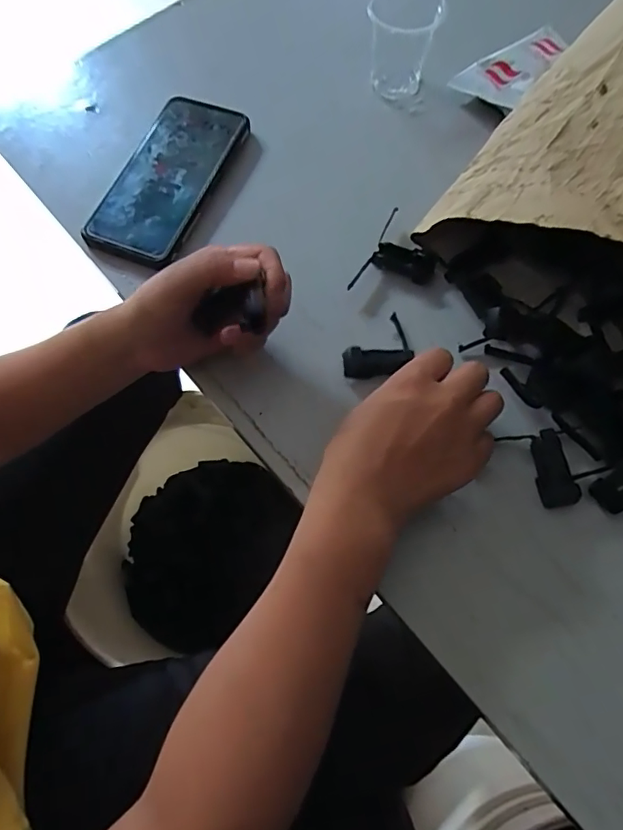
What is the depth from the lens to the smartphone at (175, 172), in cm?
42.3
